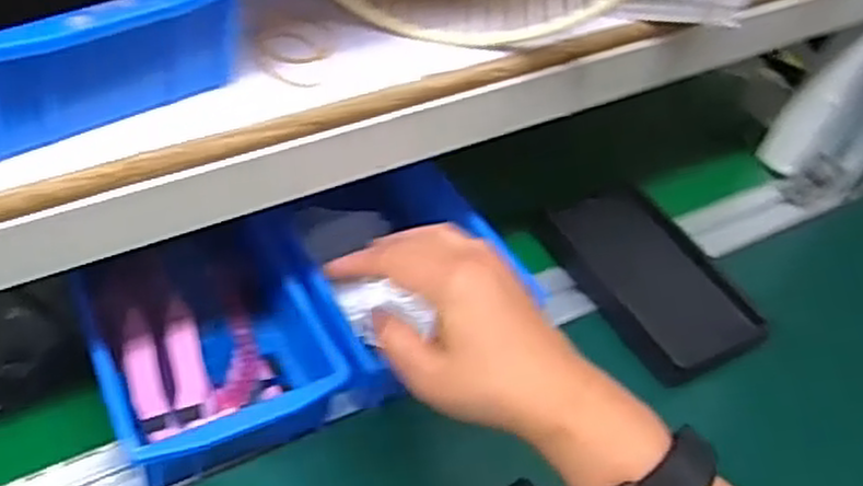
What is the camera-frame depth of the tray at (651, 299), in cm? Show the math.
Edges: (577, 200), (723, 365)
Actual size across the view ≈ 16.5 cm
Apparent size = √((723 - 577)² + (365 - 200)²) = 220 px
Focal length ≈ 820 px
Depth = focal length · actual size / apparent size = 820 · 16.5 / 220 = 61.5 cm
